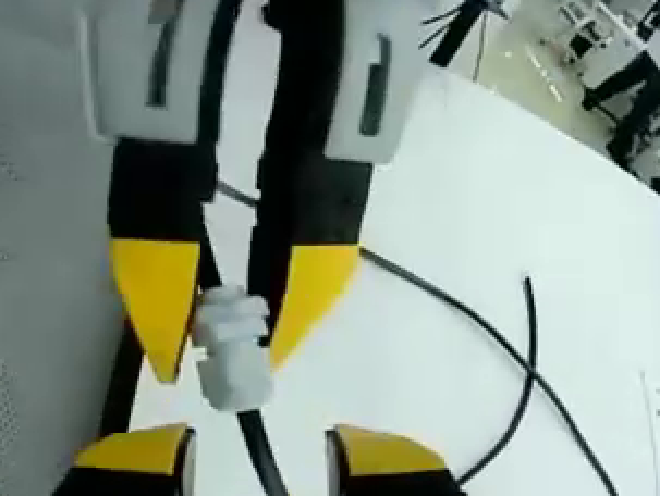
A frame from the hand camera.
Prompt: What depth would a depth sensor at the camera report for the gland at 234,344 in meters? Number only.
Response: 0.105

